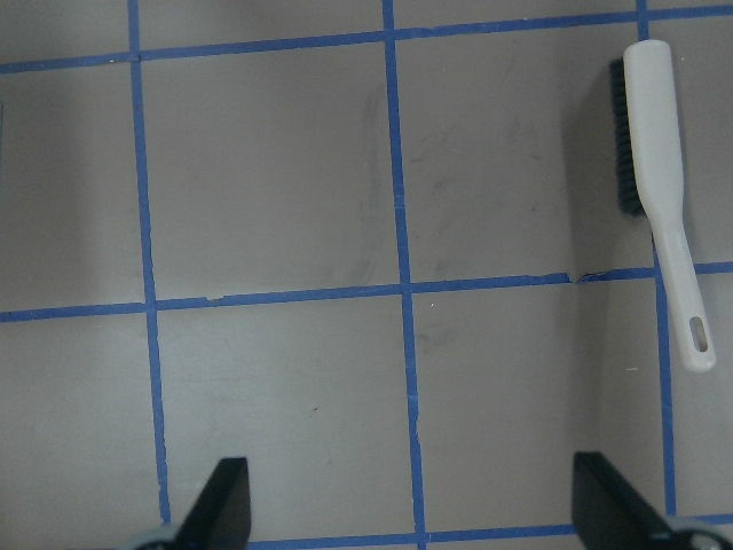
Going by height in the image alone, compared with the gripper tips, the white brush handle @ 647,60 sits higher.
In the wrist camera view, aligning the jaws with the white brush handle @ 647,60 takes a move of 0.225 m right and 0.214 m up.
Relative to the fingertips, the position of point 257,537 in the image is lower.
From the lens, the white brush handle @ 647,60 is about 0.451 m away.
